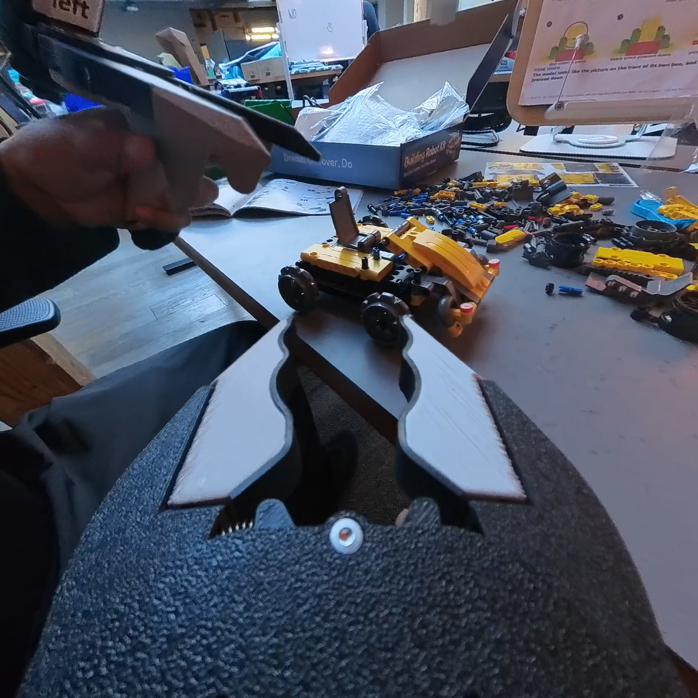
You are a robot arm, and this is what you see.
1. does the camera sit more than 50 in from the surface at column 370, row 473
no
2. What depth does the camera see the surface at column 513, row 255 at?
It's about 28.4 cm away.
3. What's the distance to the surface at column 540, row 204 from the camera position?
33.6 cm, roughly.
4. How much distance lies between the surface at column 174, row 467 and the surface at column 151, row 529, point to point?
Just about 1.4 cm.
